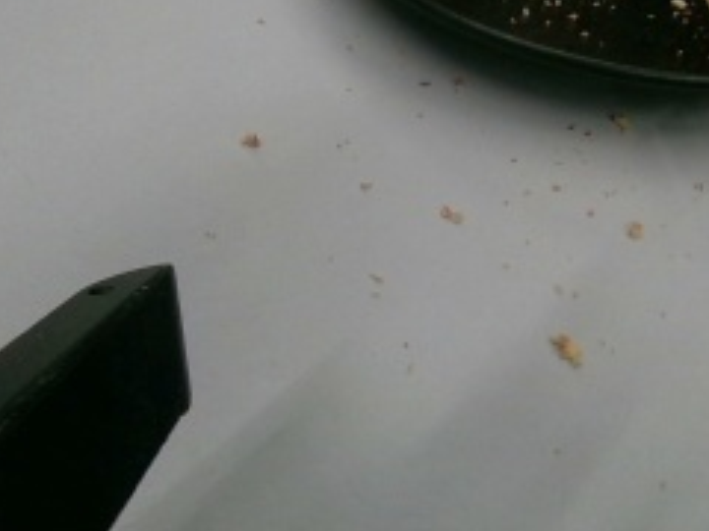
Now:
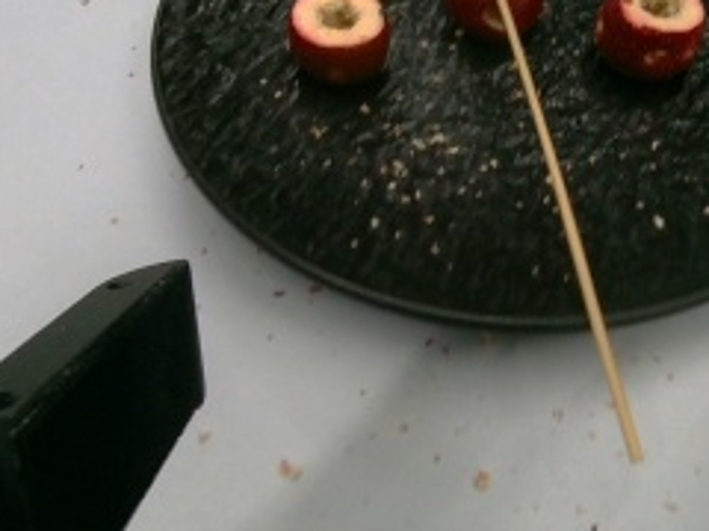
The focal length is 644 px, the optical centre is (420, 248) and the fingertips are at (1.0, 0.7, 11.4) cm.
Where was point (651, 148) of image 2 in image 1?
out of view
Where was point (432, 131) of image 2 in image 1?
out of view
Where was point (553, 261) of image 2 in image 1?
[694, 49]
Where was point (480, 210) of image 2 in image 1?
[616, 18]
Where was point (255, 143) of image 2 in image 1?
out of view
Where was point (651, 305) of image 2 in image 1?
out of view
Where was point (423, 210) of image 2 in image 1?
[566, 11]
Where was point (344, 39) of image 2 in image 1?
out of view
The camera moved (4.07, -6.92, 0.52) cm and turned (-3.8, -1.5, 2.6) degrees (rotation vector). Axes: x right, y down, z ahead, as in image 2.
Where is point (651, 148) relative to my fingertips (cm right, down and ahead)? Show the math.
Match in image 1: out of view, so can't triangulate
Depth by eye ≈ 18.1 cm
Right of the camera = (x - centre x) · depth / focal length = (651 - 420) · 18.1 / 644 = 6.5 cm
Down from the camera = (y - centre y) · depth / focal length = (148 - 248) · 18.1 / 644 = -2.8 cm
From the fingertips = (right, down, depth) - fingertips = (6.5, -2.8, 18.1) - (1.0, 0.7, 11.4) = (5.5, -3.5, 6.7) cm
Would the fingertips close on that exact spot? no
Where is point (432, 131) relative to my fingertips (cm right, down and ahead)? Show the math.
Match in image 1: out of view, so can't triangulate
Depth by eye ≈ 18.5 cm
Right of the camera = (x - centre x) · depth / focal length = (432 - 420) · 18.5 / 644 = 0.3 cm
Down from the camera = (y - centre y) · depth / focal length = (131 - 248) · 18.5 / 644 = -3.4 cm
From the fingertips = (right, down, depth) - fingertips = (0.3, -3.4, 18.5) - (1.0, 0.7, 11.4) = (-0.7, -4.1, 7.1) cm
Would the fingertips close on that exact spot? no
